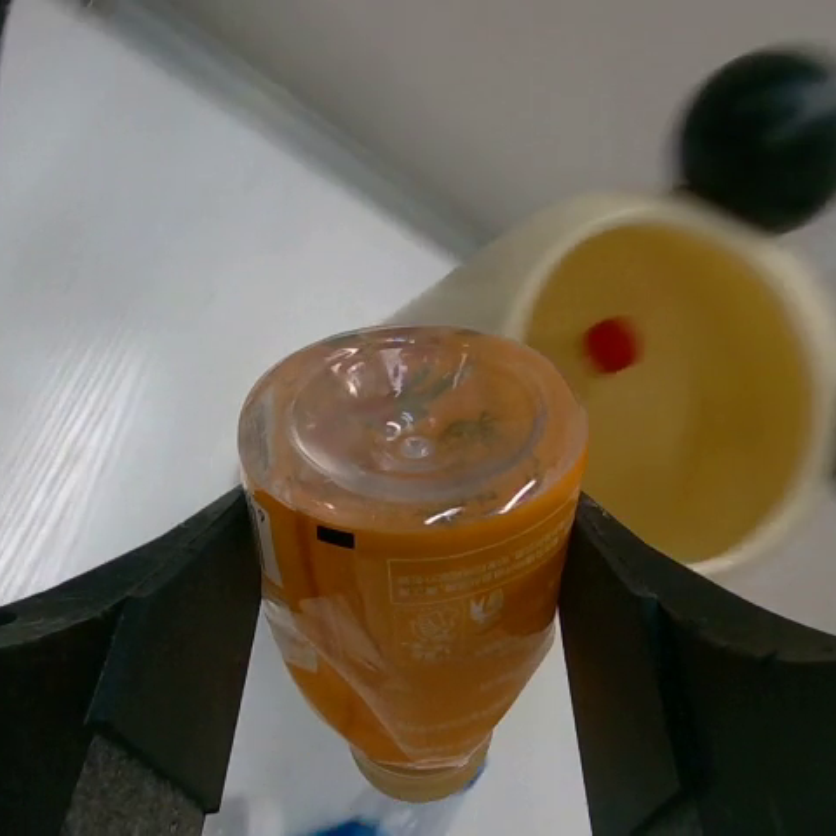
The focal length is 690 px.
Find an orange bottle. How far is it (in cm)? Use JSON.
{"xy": [413, 558], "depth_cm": 10.5}
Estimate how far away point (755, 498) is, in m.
0.288
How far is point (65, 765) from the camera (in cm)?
6.7
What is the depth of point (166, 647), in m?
0.090
